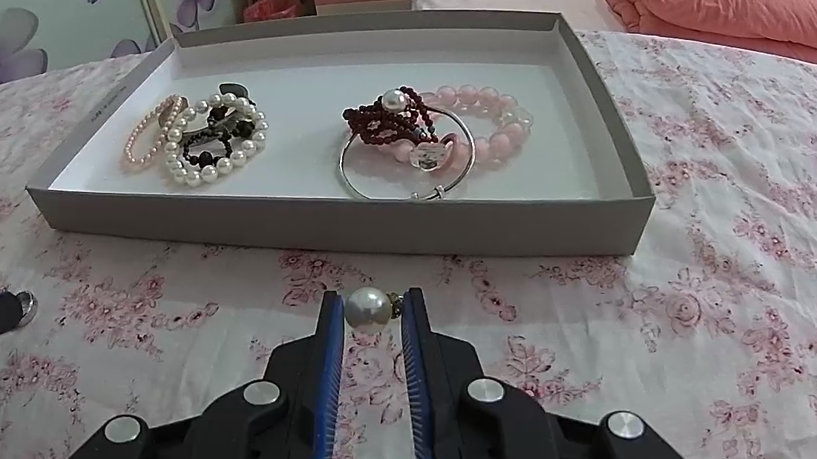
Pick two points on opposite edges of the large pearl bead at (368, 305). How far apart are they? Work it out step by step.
Actual span ≈ 1.3 cm
Opposite edges: (368, 287), (368, 334)
Apparent span = 334 − 287 = 47 px
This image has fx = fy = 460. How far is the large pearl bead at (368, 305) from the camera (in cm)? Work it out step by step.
Distance = focal length × actual span ÷ apparent span = 460 × 1.3 ÷ 47 = 12.7 cm
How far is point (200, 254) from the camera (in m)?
0.210
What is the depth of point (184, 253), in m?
0.213
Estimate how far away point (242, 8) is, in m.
2.123
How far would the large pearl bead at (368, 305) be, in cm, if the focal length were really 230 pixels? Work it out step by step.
Distance = focal length × actual span ÷ apparent span = 230 × 1.3 ÷ 47 = 6.4 cm
